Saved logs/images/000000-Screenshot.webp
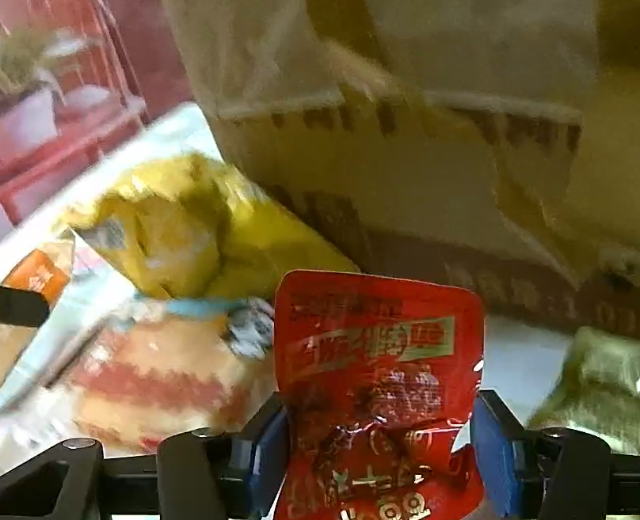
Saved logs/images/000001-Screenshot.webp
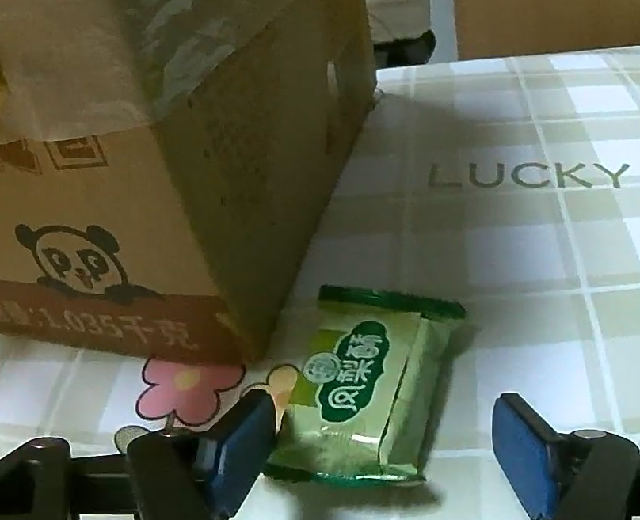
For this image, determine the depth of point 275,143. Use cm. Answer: approx. 20.6 centimeters
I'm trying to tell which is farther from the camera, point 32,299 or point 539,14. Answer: point 539,14
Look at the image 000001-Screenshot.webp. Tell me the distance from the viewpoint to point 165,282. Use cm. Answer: approx. 17.8 centimeters
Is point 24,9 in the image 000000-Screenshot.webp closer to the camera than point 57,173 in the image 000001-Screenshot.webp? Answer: no
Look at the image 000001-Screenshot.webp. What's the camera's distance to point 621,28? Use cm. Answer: approx. 43.5 centimeters
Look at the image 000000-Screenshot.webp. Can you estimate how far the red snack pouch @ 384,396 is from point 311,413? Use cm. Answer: approx. 1.8 centimeters
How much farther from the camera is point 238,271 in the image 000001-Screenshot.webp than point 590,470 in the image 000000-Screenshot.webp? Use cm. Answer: 10.8 centimeters
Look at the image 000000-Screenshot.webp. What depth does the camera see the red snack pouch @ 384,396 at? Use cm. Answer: approx. 13.4 centimeters
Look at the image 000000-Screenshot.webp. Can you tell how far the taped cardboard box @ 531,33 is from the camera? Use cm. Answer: approx. 18.9 centimeters
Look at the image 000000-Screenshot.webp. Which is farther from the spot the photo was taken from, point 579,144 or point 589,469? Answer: point 579,144
